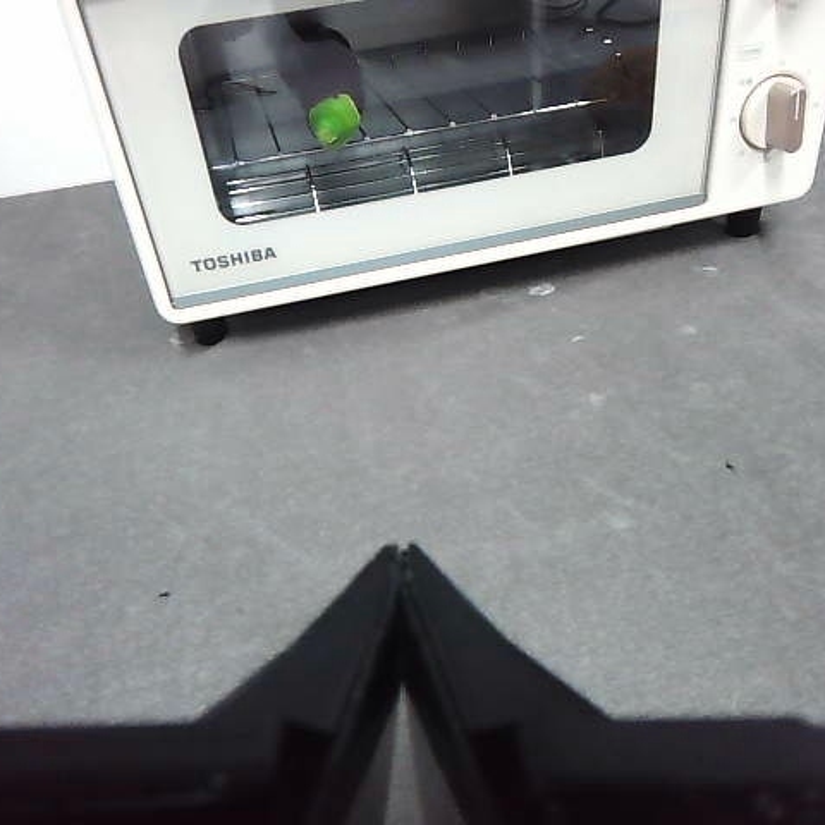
Based on this wrist cam shot, is the oven at pixel 308,146 left of where the TCP is now? Write 1 for yes and 0 for no.
Answer:
1
How far must I push the gripper forward so the fingertips line up with the oven at pixel 308,146? Reply in plain English.
Answer:
Looking down the gripper's axis, the fingertips are behind the oven at pixel 308,146 by 28.8 cm.
How much up or down, in end-effector terms, separates the jaws' aim from the oven at pixel 308,146? Reply in plain English.
Answer:
To bring the jaws onto the oven at pixel 308,146 vertically in the wrist view, the gripper should travel 6.0 cm up.
